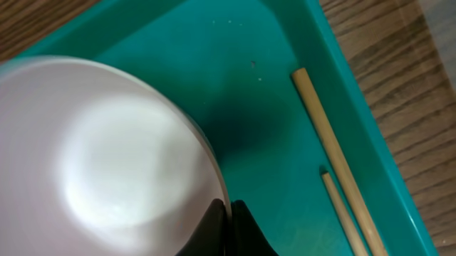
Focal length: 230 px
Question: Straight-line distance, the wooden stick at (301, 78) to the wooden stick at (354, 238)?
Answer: ~9.2 centimetres

